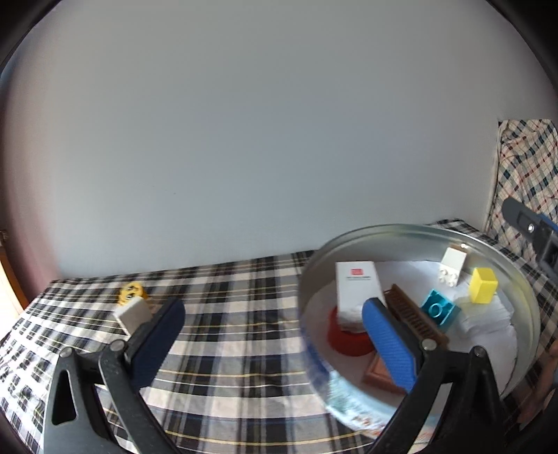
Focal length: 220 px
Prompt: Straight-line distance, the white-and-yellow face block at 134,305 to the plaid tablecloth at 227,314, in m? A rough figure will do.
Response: 0.12m

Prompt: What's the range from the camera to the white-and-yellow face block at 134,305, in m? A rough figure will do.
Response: 0.22m

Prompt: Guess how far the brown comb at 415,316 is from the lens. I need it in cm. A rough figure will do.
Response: 15cm

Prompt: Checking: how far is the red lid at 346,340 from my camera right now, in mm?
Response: 157mm

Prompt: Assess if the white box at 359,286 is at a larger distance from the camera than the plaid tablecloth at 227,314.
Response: no

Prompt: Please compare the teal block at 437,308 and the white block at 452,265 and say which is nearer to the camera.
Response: the teal block

